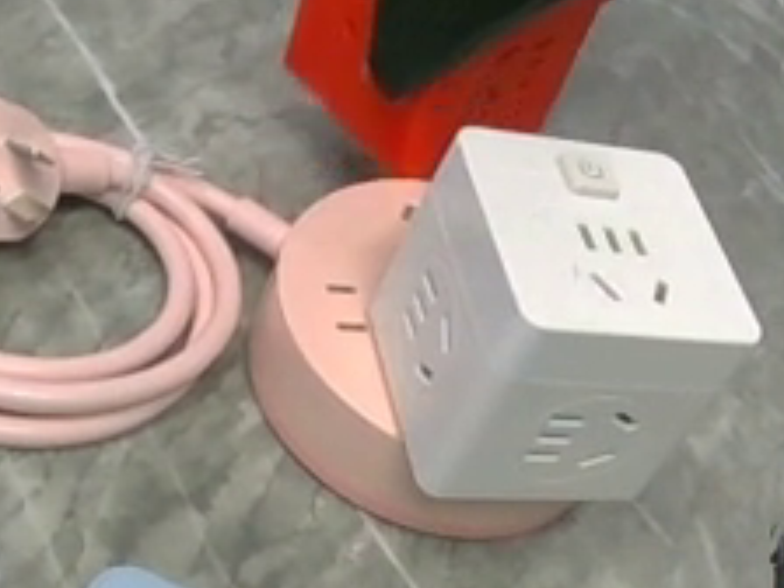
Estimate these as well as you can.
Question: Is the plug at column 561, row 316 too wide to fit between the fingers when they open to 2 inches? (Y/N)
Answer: Y

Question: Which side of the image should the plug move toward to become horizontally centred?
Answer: left

